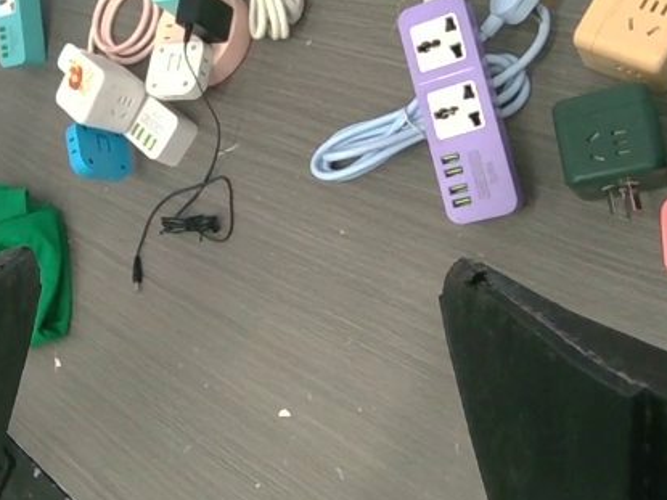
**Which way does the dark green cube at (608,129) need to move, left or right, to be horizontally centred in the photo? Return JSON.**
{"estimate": "left"}

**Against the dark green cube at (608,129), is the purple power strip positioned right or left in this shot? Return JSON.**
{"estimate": "left"}

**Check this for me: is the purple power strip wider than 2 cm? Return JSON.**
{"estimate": true}

